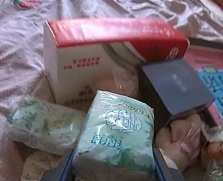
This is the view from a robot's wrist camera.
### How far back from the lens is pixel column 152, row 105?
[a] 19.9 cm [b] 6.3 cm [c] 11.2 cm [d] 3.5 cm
a

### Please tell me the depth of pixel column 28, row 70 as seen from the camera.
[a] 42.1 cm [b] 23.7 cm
b

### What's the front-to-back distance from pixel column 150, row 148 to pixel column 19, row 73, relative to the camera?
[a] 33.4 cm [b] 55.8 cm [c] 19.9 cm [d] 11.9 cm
d

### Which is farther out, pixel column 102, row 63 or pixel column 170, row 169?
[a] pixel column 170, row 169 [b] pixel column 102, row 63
b

